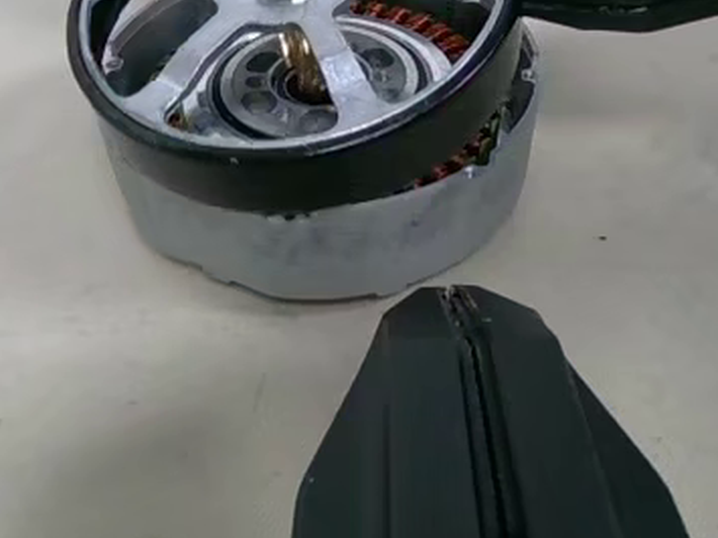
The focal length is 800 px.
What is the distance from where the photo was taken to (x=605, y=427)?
71 millimetres

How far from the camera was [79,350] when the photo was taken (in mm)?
146

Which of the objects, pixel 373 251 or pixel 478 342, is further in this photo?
pixel 373 251

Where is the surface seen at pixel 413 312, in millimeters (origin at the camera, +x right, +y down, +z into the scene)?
(6, 5, 87)

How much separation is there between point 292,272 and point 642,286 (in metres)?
0.069

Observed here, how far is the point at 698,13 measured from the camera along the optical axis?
0.435 feet

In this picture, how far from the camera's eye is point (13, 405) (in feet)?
0.457

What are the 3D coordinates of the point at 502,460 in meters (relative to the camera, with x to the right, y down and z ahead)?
(0.012, 0.015, 0.064)

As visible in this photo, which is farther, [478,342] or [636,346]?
[636,346]

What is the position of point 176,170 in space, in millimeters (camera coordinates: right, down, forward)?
(-29, -16, 130)

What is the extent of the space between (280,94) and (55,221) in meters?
0.059

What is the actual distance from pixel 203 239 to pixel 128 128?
2.6 cm

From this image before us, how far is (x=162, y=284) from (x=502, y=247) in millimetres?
68

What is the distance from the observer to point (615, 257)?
161mm

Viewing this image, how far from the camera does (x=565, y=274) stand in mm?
159

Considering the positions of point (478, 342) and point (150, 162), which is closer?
point (478, 342)

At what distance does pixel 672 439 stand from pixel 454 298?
67 millimetres

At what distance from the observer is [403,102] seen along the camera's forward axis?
0.417ft

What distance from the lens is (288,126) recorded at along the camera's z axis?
13.7cm

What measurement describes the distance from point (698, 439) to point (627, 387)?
0.57 inches

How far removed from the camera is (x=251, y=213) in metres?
0.133
